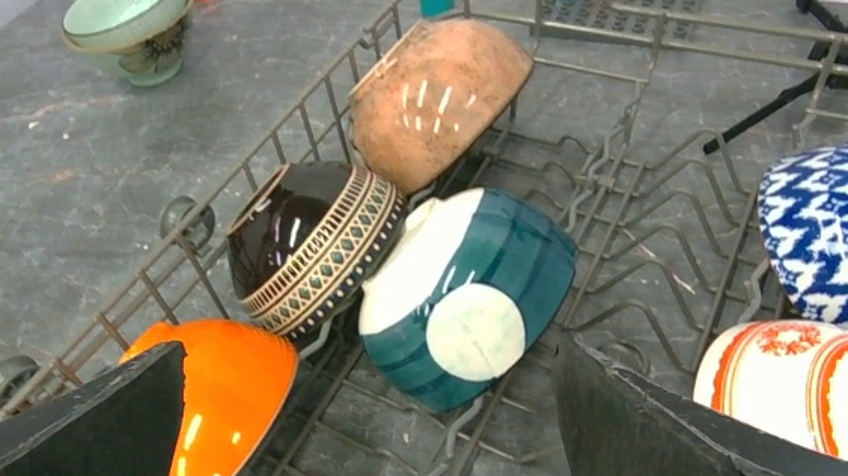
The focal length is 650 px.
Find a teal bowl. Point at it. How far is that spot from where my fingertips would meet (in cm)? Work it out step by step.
Where the fingertips would meet: at (367, 354), depth ≈ 15.0 cm
Teal bowl: at (470, 294), depth ≈ 27.1 cm
Forward = object depth - fingertip depth = 27.1 - 15.0 = 12.1 cm
Right of the fingertips ≈ 4.1 cm
Down from the fingertips ≈ -1.1 cm
Distance = √(forward² + right² + down²) = √(12.1² + 4.1² + (-1.1)²) = 12.8 cm
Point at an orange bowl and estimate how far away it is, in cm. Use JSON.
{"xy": [231, 399], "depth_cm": 27.4}
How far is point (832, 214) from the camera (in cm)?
28.7
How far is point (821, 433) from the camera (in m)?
0.23
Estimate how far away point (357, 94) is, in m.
0.39
